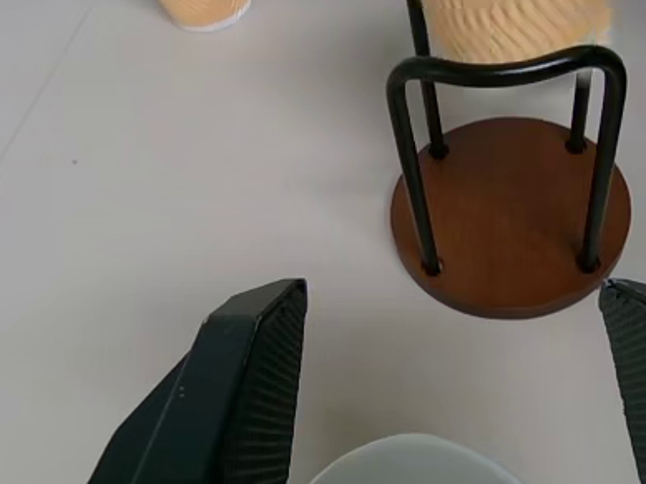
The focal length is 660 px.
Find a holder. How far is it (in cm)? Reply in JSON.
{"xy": [507, 182], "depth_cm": 29.6}
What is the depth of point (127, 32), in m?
0.419
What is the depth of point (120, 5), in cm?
43.5
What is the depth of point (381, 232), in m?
0.304
